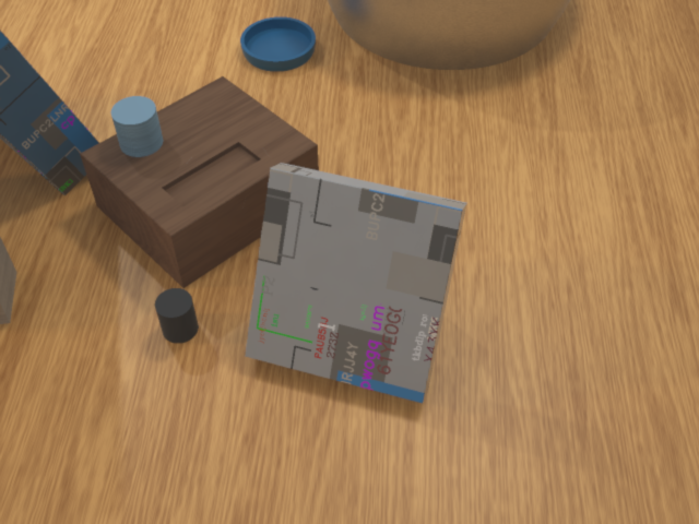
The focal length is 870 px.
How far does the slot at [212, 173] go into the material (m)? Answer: approximately 0.004 m
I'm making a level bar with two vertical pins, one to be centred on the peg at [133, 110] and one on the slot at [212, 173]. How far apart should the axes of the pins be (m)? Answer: approximately 0.056 m
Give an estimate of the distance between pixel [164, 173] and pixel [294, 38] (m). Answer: approximately 0.220 m
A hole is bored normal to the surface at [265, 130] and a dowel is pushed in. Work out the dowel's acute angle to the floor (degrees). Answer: approximately 90°
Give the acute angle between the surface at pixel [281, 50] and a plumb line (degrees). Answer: approximately 90°
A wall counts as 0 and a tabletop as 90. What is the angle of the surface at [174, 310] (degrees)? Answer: approximately 89°
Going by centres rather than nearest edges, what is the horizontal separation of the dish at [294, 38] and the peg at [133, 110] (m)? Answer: approximately 0.181 m
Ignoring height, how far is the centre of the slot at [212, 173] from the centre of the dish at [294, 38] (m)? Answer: approximately 0.194 m
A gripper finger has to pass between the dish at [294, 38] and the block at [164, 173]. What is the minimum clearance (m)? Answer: approximately 0.070 m
